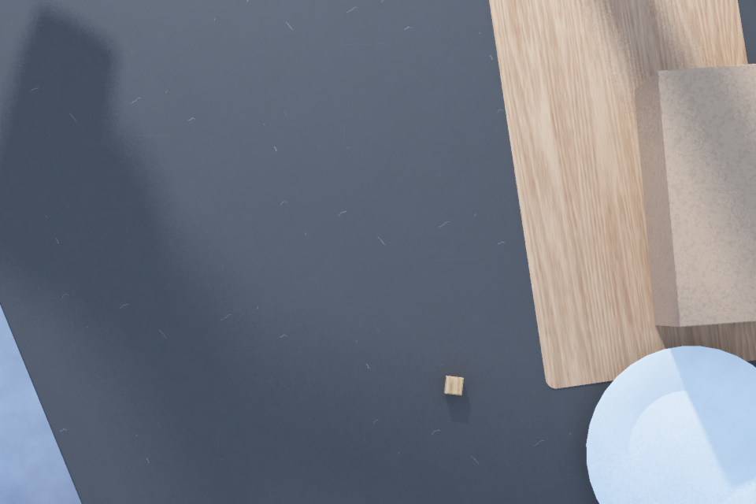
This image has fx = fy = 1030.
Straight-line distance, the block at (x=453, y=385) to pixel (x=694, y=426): 257 millimeters.
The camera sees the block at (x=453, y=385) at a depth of 1071 millimeters.
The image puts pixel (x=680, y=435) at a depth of 1081 millimeters.
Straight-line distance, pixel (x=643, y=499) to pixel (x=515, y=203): 337 millimeters.
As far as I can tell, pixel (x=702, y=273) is 1001 millimeters from the camera.
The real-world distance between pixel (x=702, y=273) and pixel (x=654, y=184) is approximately 108 millimeters.
